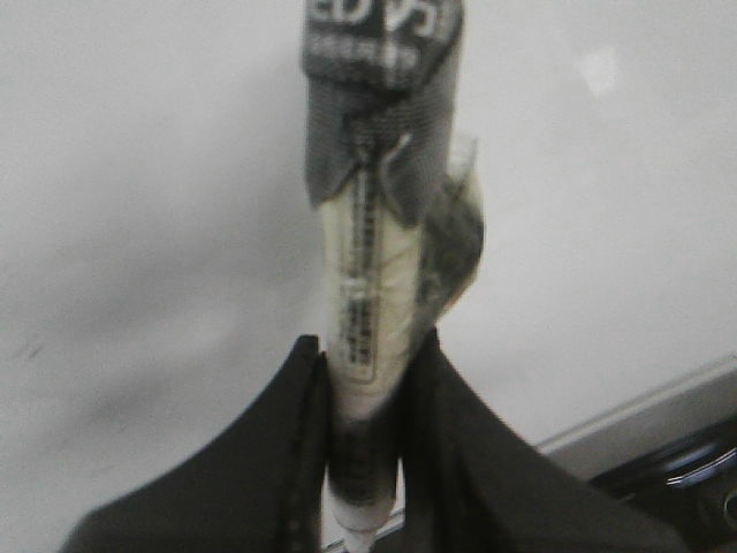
Which is closer to where the photo was taken from, the spot at x=565, y=377 or the spot at x=465, y=113? the spot at x=465, y=113
In this picture, how far from the camera is the spot at x=451, y=355? Give it in centimeters. 24.1 centimetres
What's the camera depth reading for the spot at x=371, y=240? Give it in centimeters. 8.7 centimetres
Which object lies further away from the lens, the spot at x=23, y=179 or the spot at x=457, y=290? the spot at x=23, y=179
Give me the range from the camera to the spot at x=260, y=533. Give it in centimeters. 5.4 centimetres
Distance between the spot at x=457, y=290 and the spot at x=451, y=355 please
Give it in centimeters. 13.5 centimetres
